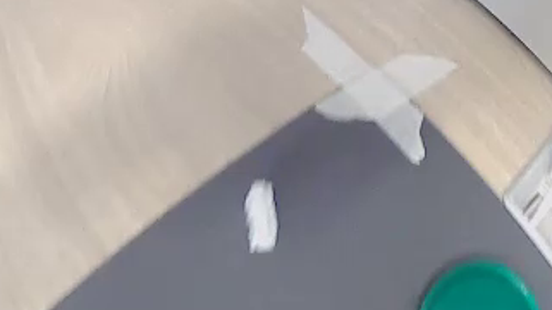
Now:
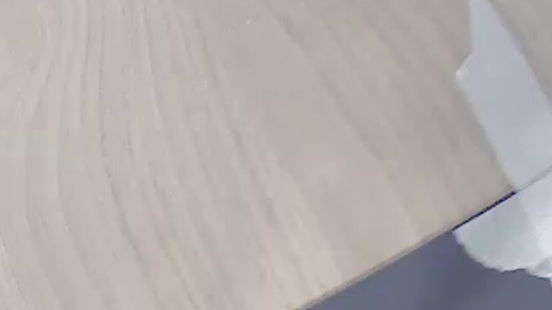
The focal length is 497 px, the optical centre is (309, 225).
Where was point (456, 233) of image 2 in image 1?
[315, 107]
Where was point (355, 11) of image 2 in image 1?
[249, 33]
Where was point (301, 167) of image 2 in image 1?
[238, 93]
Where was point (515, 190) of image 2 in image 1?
[342, 87]
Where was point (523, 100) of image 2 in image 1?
[338, 52]
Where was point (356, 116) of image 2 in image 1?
[258, 72]
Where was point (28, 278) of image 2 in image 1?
[109, 163]
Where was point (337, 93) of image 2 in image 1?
[248, 65]
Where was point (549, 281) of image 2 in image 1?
[375, 122]
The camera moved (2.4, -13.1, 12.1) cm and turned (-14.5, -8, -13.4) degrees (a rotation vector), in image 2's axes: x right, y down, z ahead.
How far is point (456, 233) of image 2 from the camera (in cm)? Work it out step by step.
In image 1: (315, 107)
Lens distortion: too large to triangulate
Depth: about 12.8 cm
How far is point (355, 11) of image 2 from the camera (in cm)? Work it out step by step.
In image 1: (249, 33)
Lens distortion: too large to triangulate
Depth: about 13.1 cm
